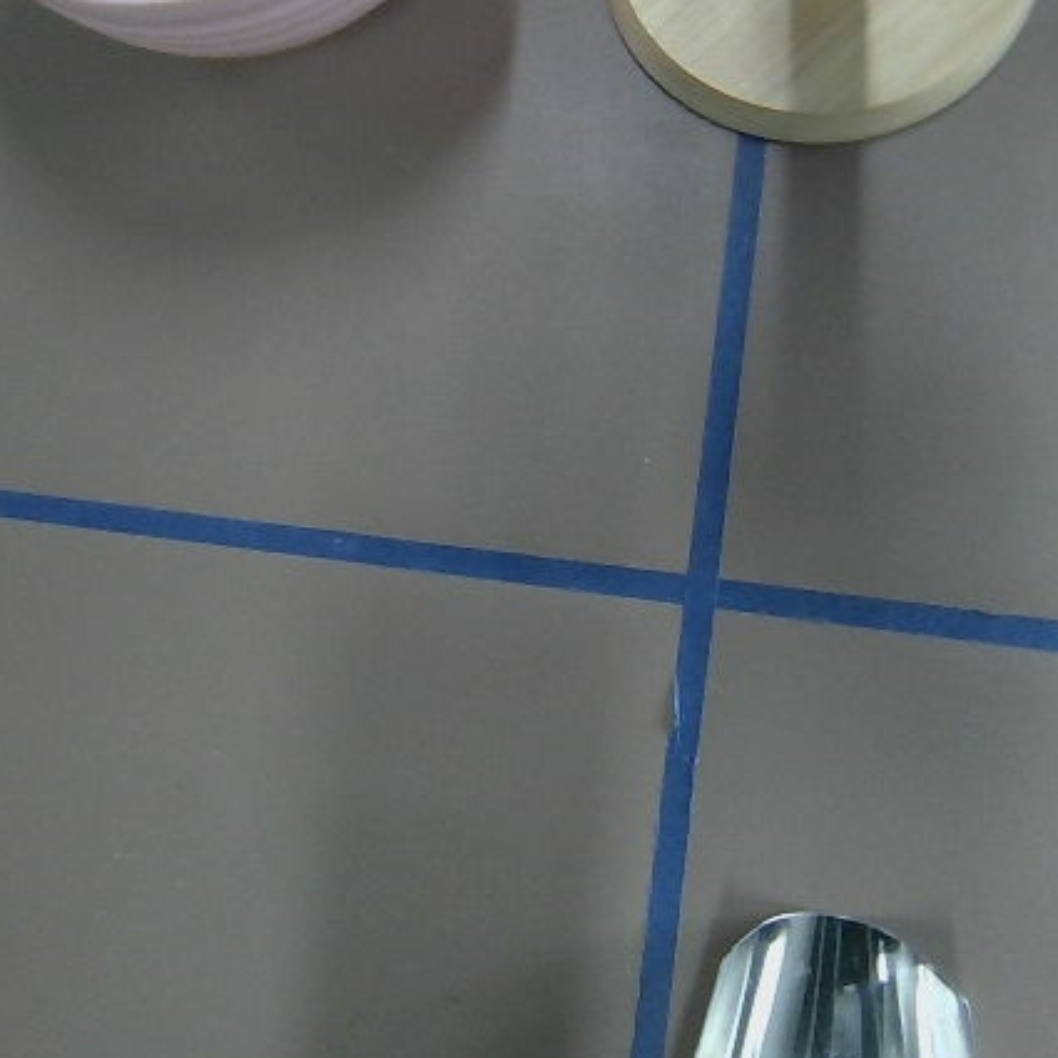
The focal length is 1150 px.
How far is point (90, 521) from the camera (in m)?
0.41
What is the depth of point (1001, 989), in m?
0.35
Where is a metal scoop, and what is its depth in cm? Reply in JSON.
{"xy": [822, 1004], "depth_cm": 33.9}
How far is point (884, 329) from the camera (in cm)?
38.4
